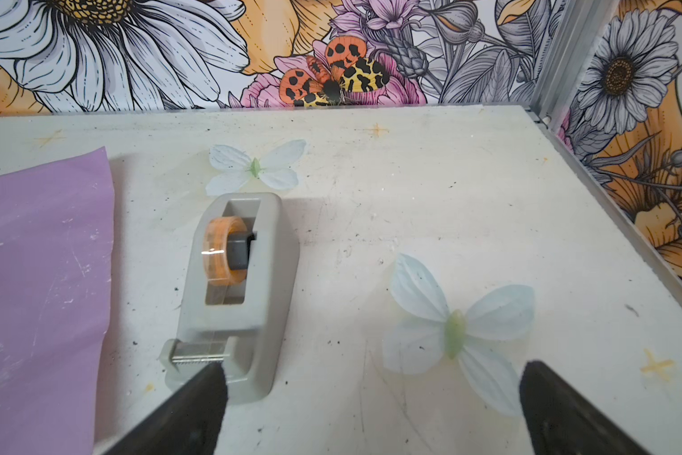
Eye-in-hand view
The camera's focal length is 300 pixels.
sensor-to-tape dispenser at pixel (236, 290) distance (cm) ... 17.6
lateral correction for the tape dispenser at pixel (236, 290) (cm; use signs: + is right) ... -7.9
